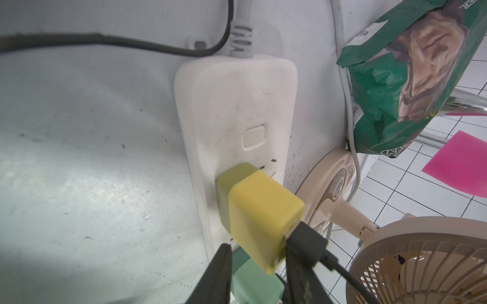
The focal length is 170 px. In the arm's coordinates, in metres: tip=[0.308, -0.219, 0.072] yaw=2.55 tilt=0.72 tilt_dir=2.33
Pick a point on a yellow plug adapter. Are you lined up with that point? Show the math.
Yellow plug adapter: pixel (261, 210)
Spot straight below the gripper: (247, 247)
Error right in the picture: about 0.007 m
Error up in the picture: about 0.027 m
Picture right, in the arm's axes = (cos(yaw), sin(yaw)) = (cos(2.55), sin(2.55)) = (-0.830, 0.558)
Picture up, in the arm's axes = (-sin(yaw), cos(yaw)) = (-0.558, -0.830)
Move = error right * picture right + error up * picture up = 0.007 * (-0.830, 0.558) + 0.027 * (-0.558, -0.830) = (-0.021, -0.019) m
Goal = tip + move = (0.308, -0.219) + (-0.021, -0.019) = (0.287, -0.238) m
Distance to move = sqrt((-0.021)^2 + (-0.019)^2) = 0.028 m
Lined up (within 0.02 m)? 0.028 >= 0.02, so no
